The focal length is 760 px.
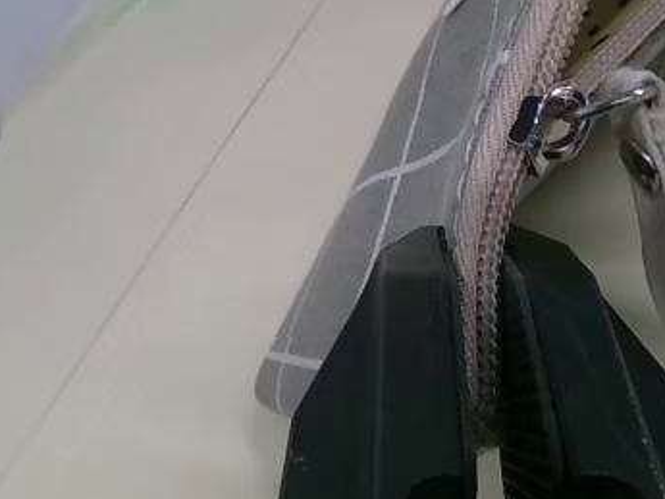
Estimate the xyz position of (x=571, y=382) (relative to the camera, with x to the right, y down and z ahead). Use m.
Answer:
(0.021, 0.011, 0.065)

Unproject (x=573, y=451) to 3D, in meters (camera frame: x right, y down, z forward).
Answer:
(0.019, 0.016, 0.061)

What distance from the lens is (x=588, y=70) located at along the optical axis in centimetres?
8.9

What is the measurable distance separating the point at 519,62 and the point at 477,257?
0.91 inches

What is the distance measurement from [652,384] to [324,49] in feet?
0.768

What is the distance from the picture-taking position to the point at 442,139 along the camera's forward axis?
10.7 centimetres

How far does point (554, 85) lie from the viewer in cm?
8.4

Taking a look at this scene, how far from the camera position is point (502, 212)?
0.263 feet

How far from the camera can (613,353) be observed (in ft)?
0.223

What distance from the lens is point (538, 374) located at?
67 millimetres

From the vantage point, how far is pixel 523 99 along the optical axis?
0.083 m

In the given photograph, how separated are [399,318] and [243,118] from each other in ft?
0.776

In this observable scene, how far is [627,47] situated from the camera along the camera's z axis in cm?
9.6

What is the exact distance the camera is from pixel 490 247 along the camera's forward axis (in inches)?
3.12

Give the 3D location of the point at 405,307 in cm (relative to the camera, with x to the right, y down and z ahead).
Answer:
(0.7, 0.5, 7.3)
